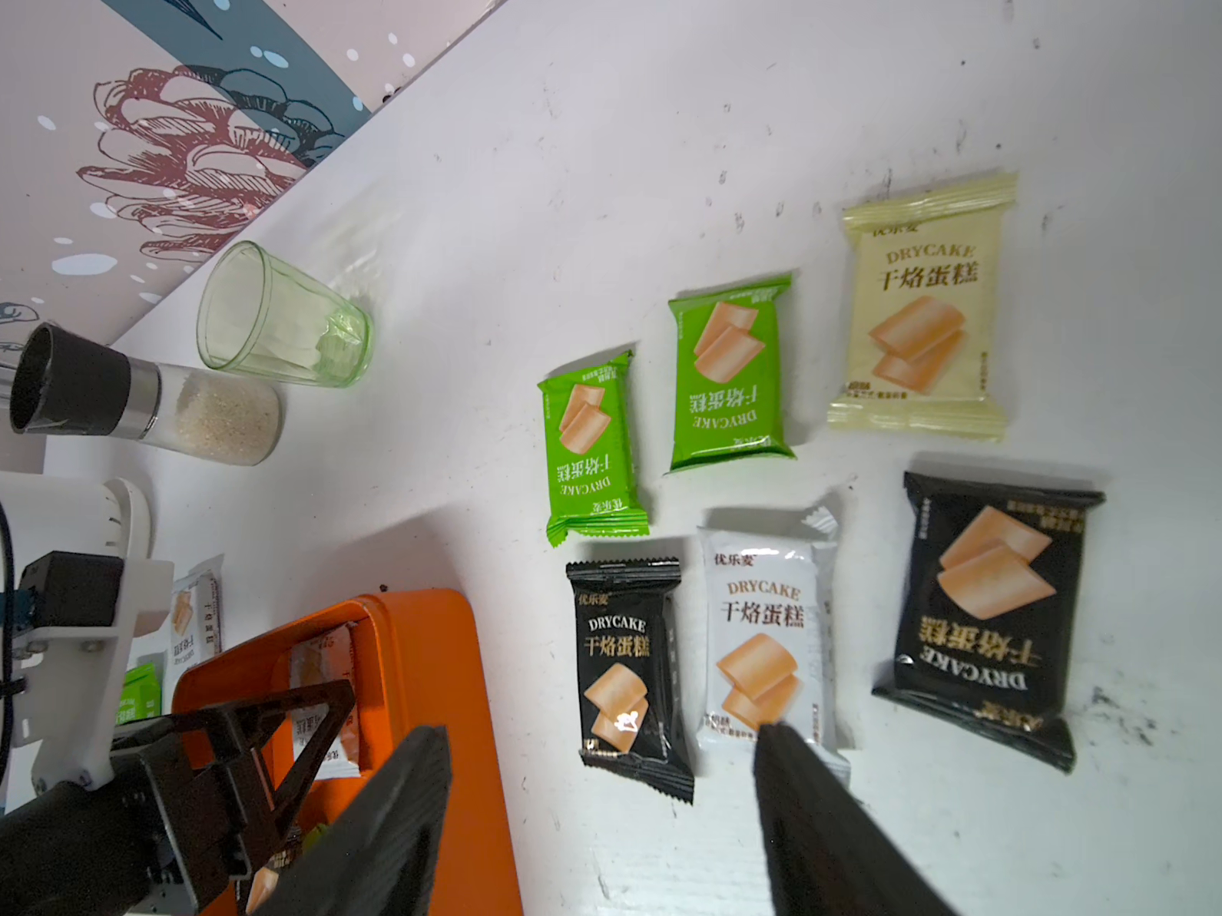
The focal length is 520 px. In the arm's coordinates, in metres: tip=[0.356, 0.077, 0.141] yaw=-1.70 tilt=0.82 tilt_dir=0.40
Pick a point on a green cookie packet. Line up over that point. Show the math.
Green cookie packet: pixel (591, 465)
Where the gripper would land: (744, 663)
Error right in the image: about -0.065 m
Error up in the image: about 0.077 m
Image right, in the arm's axes = (cos(yaw), sin(yaw)) = (cos(-1.70), sin(-1.70)) = (-0.129, -0.992)
Image up, in the arm's axes = (-sin(yaw), cos(yaw)) = (0.992, -0.129)
Move = error right * image right + error up * image up = -0.065 * (-0.129, -0.992) + 0.077 * (0.992, -0.129) = (0.085, 0.055) m
Goal = tip + move = (0.356, 0.077) + (0.085, 0.055) = (0.441, 0.132) m
Distance to move = sqrt(0.085^2 + 0.055^2) = 0.101 m
Already lined up (within 0.02 m)? 0.101 >= 0.02, so no
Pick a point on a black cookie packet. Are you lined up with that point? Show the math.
Black cookie packet: pixel (981, 660)
Where the gripper would land: (744, 663)
Error right in the image: about 0.075 m
Error up in the image: about 0.007 m
Image right, in the arm's axes = (cos(yaw), sin(yaw)) = (cos(-1.70), sin(-1.70)) = (-0.129, -0.992)
Image up, in the arm's axes = (-sin(yaw), cos(yaw)) = (0.992, -0.129)
Move = error right * image right + error up * image up = 0.075 * (-0.129, -0.992) + 0.007 * (0.992, -0.129) = (-0.003, -0.075) m
Goal = tip + move = (0.356, 0.077) + (-0.003, -0.075) = (0.353, 0.002) m
Distance to move = sqrt((-0.003)^2 + (-0.075)^2) = 0.075 m
Lined up (within 0.02 m)? 0.075 >= 0.02, so no
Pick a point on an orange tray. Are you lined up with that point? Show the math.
Orange tray: pixel (418, 654)
Where the gripper would land: (744, 663)
Error right in the image: about -0.146 m
Error up in the image: about -0.004 m
Image right, in the arm's axes = (cos(yaw), sin(yaw)) = (cos(-1.70), sin(-1.70)) = (-0.129, -0.992)
Image up, in the arm's axes = (-sin(yaw), cos(yaw)) = (0.992, -0.129)
Move = error right * image right + error up * image up = -0.146 * (-0.129, -0.992) + (-0.004) * (0.992, -0.129) = (0.015, 0.145) m
Goal = tip + move = (0.356, 0.077) + (0.015, 0.145) = (0.371, 0.222) m
Distance to move = sqrt(0.015^2 + 0.145^2) = 0.146 m
Lined up (within 0.02 m)? 0.146 >= 0.02, so no
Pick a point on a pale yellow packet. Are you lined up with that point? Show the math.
Pale yellow packet: pixel (925, 241)
Where the gripper would land: (744, 663)
Error right in the image: about 0.074 m
Error up in the image: about 0.143 m
Image right, in the arm's axes = (cos(yaw), sin(yaw)) = (cos(-1.70), sin(-1.70)) = (-0.129, -0.992)
Image up, in the arm's axes = (-sin(yaw), cos(yaw)) = (0.992, -0.129)
Move = error right * image right + error up * image up = 0.074 * (-0.129, -0.992) + 0.143 * (0.992, -0.129) = (0.132, -0.092) m
Goal = tip + move = (0.356, 0.077) + (0.132, -0.092) = (0.488, -0.015) m
Distance to move = sqrt(0.132^2 + (-0.092)^2) = 0.161 m
Lined up (within 0.02 m)? 0.161 >= 0.02, so no
